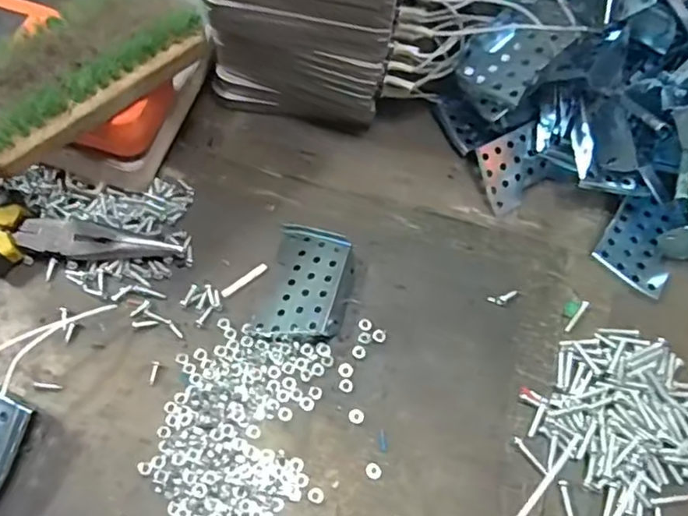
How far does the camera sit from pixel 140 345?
32.8 cm

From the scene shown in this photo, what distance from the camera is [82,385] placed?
0.316 m

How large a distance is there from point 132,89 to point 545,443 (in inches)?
11.14

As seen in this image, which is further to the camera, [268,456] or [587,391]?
[587,391]

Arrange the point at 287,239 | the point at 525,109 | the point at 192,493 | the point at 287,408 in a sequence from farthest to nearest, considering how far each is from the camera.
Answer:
1. the point at 525,109
2. the point at 287,239
3. the point at 287,408
4. the point at 192,493

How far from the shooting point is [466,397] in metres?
0.332

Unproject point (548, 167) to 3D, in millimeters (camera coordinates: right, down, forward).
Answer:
(131, -58, 402)

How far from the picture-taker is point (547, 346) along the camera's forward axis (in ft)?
1.142

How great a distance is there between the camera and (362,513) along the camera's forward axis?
29.9cm

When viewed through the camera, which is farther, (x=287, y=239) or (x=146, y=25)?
(x=287, y=239)

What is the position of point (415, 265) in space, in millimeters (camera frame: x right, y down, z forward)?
(41, 5, 361)

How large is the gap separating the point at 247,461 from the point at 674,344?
249 mm

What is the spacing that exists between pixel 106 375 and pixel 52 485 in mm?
61

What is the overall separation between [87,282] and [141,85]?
0.381 ft

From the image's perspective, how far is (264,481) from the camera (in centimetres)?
29.6

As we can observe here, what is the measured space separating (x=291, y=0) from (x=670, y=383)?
29.2cm

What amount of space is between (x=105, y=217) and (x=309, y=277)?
0.421ft

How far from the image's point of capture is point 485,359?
0.340m

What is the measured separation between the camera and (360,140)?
0.410 meters

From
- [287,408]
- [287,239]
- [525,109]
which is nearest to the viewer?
[287,408]

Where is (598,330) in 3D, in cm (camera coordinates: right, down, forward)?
(14.5, 4.2, 35.4)

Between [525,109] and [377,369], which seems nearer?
[377,369]

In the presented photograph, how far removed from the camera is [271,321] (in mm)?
334
